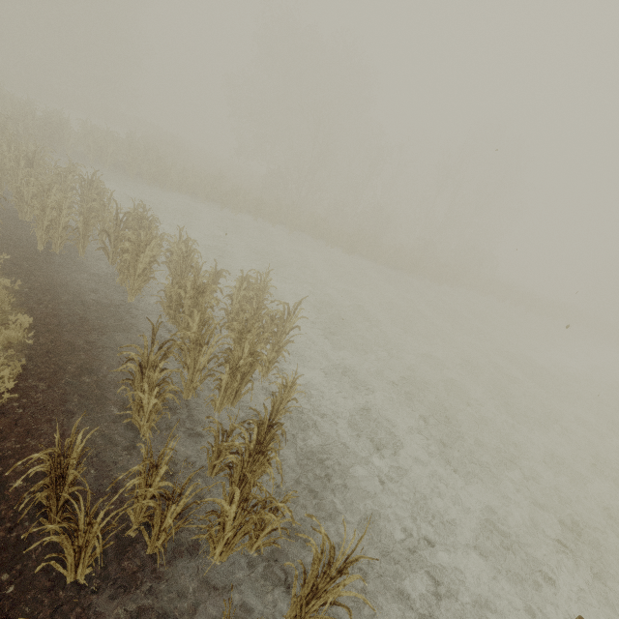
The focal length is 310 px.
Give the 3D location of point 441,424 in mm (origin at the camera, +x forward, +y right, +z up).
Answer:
(9234, 3939, -3420)

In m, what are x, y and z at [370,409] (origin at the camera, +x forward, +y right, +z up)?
(8.45, 1.68, -2.73)

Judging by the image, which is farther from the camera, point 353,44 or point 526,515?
point 353,44

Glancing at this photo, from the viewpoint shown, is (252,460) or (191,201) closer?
(252,460)

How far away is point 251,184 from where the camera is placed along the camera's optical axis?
34.0 meters

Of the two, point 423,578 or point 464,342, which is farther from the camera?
point 464,342

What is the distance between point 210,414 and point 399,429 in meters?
4.94

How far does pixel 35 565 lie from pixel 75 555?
29.1 inches

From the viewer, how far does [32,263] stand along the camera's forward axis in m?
8.16

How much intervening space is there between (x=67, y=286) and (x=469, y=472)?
1128 cm

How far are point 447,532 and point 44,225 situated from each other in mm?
12294

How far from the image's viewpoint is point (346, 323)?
1289 cm

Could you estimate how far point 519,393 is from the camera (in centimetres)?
1369

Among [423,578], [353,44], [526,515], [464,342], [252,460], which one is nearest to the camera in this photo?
[252,460]

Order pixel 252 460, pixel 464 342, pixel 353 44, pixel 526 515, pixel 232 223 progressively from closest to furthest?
pixel 252 460 → pixel 526 515 → pixel 464 342 → pixel 232 223 → pixel 353 44

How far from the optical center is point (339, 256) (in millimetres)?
22484

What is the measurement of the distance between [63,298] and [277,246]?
1261 centimetres

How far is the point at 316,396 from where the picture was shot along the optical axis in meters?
8.04
